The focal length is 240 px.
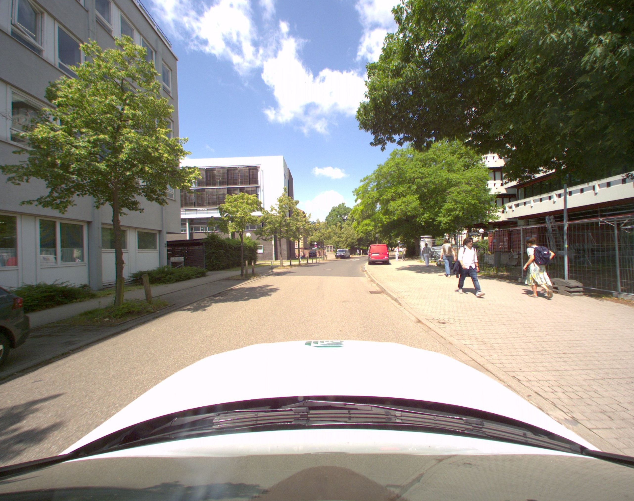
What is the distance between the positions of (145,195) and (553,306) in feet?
37.1

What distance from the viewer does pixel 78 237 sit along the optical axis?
1076cm

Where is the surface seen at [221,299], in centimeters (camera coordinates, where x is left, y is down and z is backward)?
(328, 166, -834)

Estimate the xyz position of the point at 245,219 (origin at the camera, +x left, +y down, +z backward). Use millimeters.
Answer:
(4077, -1739, -13863)

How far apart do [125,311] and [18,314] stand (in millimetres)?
2358

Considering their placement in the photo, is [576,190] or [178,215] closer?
[178,215]

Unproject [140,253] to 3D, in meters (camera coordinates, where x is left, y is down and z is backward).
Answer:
(10.18, 0.19, -14.07)

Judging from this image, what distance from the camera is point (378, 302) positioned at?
698cm

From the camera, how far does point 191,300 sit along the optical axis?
8.23 metres

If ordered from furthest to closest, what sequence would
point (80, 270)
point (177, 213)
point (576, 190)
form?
1. point (576, 190)
2. point (177, 213)
3. point (80, 270)

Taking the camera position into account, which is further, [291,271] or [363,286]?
[291,271]

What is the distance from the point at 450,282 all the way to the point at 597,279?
473 cm

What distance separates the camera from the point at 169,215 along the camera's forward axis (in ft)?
54.4

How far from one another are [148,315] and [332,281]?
24.4ft

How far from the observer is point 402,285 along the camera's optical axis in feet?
29.3

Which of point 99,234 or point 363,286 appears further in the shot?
point 99,234

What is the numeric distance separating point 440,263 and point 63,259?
15979 mm

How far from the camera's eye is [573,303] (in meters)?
5.60

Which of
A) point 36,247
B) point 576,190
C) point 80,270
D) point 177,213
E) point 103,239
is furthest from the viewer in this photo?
point 576,190

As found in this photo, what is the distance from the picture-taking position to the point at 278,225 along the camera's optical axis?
72.3ft

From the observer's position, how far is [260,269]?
66.8 feet

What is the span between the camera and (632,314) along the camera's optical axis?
15.1 feet

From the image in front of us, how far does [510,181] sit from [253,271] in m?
18.3
